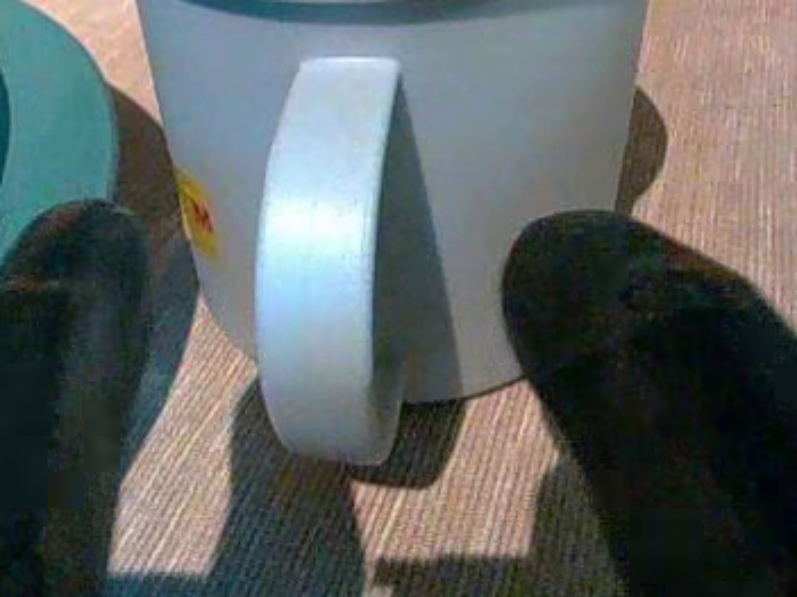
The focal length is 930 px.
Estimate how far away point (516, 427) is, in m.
0.142
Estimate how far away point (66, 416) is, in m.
0.068
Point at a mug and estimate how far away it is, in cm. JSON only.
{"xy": [391, 71], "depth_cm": 10.6}
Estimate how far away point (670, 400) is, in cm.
7.1
